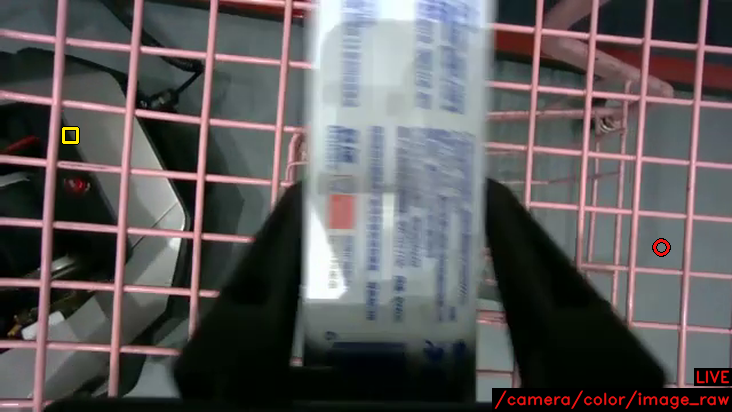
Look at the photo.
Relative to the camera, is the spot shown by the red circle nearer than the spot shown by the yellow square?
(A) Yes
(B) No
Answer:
(B)
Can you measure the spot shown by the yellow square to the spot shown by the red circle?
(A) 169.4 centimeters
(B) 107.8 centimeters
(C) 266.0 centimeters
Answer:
(B)
